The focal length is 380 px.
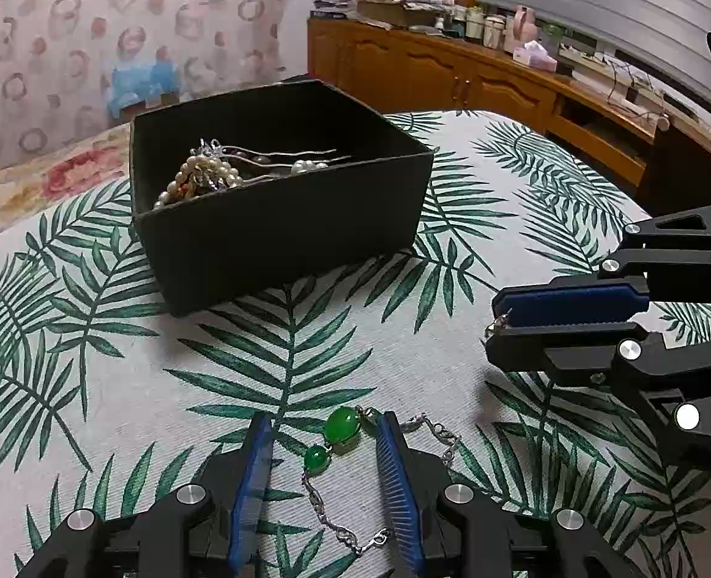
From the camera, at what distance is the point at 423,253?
0.198 meters

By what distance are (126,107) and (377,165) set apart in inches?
72.20

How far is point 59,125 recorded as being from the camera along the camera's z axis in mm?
1315

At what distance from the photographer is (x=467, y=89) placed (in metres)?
1.287

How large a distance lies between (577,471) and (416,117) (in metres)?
0.323

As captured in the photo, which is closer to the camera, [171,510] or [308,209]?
[171,510]

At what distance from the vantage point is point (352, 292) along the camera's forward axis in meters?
0.173

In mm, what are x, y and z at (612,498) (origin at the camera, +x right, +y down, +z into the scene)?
(110, 82, 111)

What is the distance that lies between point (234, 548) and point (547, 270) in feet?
0.686

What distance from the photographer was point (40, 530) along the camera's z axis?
79 millimetres

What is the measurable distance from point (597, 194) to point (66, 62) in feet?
6.777

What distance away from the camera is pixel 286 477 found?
113 mm

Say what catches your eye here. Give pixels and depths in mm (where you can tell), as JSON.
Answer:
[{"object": "black box", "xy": [290, 237], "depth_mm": 155}, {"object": "green-stone chain bracelet", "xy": [341, 426]}, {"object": "leaf-print cloth", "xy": [82, 378], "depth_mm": 126}]

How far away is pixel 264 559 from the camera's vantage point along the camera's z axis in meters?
0.092

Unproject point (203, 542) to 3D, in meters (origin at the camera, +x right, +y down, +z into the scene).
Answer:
(-0.030, 0.050, 0.059)

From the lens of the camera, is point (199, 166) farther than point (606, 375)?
Yes

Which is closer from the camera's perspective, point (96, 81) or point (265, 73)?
point (96, 81)

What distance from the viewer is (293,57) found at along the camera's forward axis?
6.306 feet
